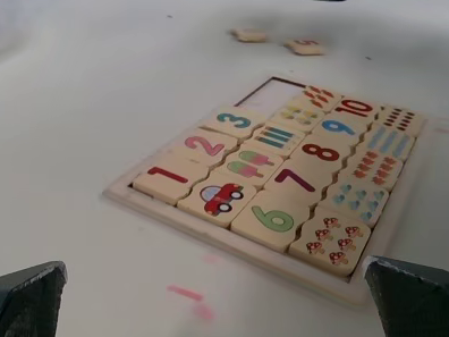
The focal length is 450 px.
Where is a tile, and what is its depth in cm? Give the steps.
Location: (271, 219)
Edges: (245, 207), (296, 231)
Span in the image = √((296 − 245)² + (231 − 207)²) = 56 px
True span ≈ 2.6 cm
Distance from the camera = focal length × true span / span in the image = 450 × 2.6 / 56 = 20.9 cm
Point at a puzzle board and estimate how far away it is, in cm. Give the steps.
Location: (294, 177)
Edges: (192, 127), (400, 215)
Span in the image = √((400 − 192)² + (215 − 127)²) = 226 px
True span ≈ 12.7 cm
Distance from the camera = focal length × true span / span in the image = 450 × 12.7 / 226 = 25.3 cm
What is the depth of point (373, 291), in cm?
10.0
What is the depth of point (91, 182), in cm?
23.5
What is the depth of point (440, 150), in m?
0.281
